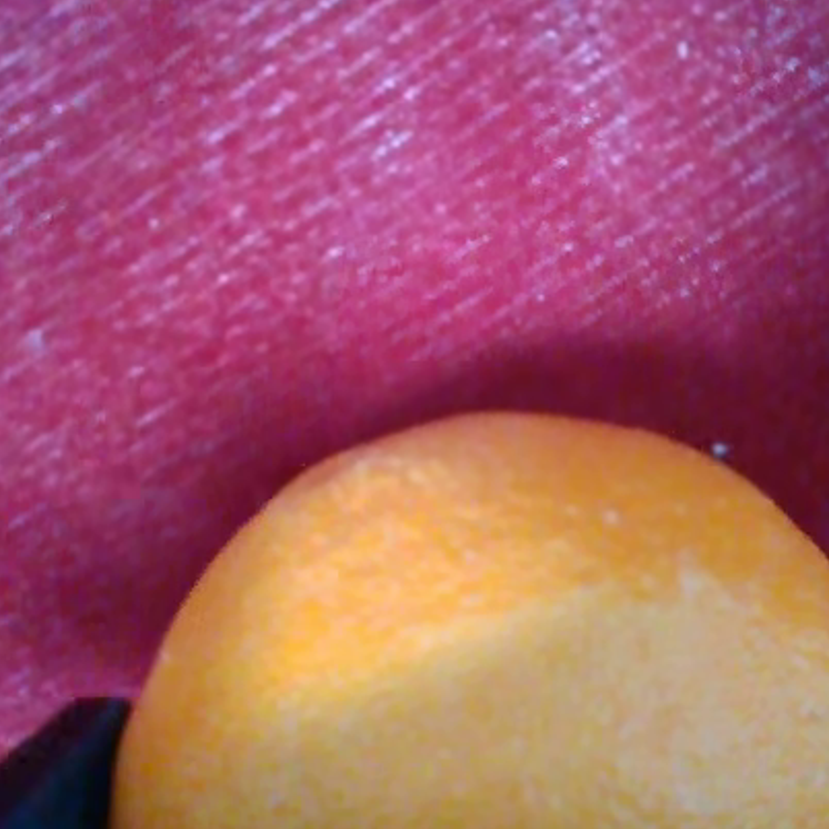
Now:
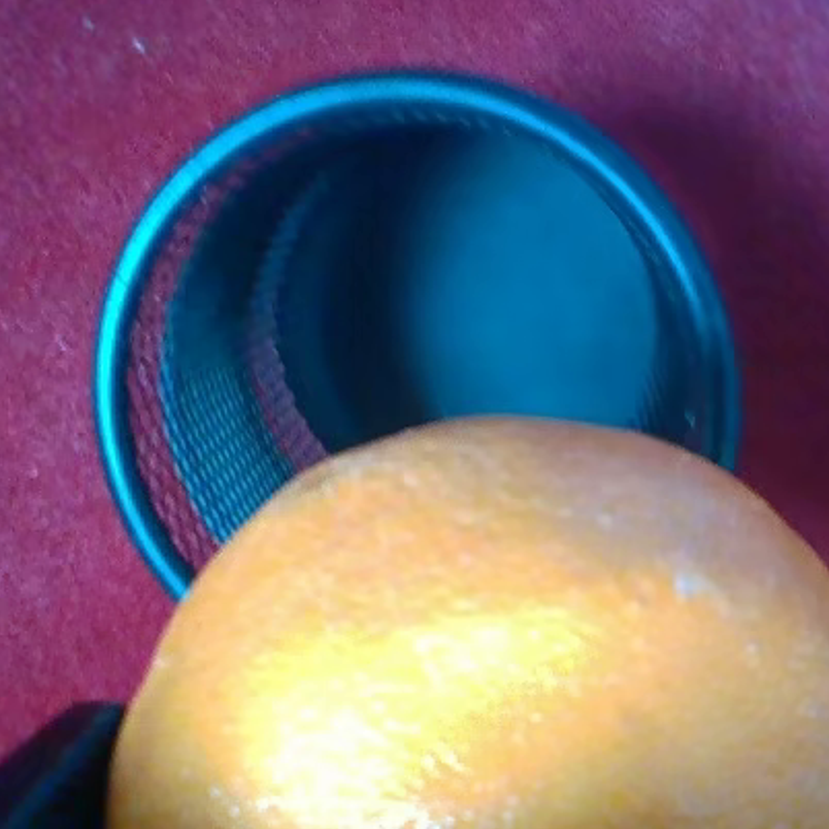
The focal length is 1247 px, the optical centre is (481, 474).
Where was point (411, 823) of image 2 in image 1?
moved
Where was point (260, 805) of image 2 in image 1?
moved
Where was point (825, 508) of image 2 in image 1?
out of view
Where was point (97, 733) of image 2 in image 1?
on the gripper
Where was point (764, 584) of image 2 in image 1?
moved
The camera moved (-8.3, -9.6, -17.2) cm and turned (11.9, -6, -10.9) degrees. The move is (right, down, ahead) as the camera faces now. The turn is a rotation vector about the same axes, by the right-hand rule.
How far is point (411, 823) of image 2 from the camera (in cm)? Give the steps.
Match in image 1: it moved, so can't triangulate
Depth by eye ≈ 7.8 cm
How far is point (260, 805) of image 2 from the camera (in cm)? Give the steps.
Match in image 1: it moved, so can't triangulate
Depth by eye ≈ 8.0 cm
